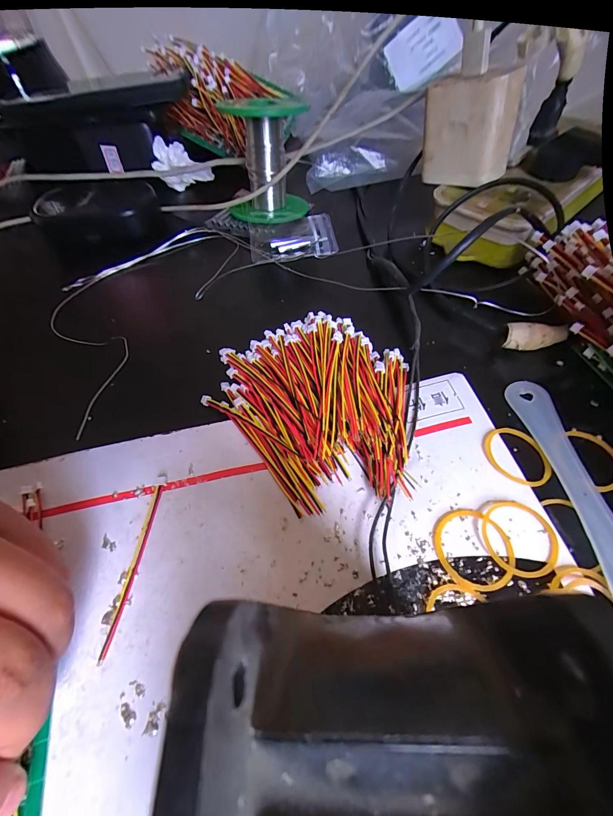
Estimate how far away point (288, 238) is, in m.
0.265
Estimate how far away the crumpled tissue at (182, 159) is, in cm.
30.1
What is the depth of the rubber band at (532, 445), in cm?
15.9
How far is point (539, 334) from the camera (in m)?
0.188
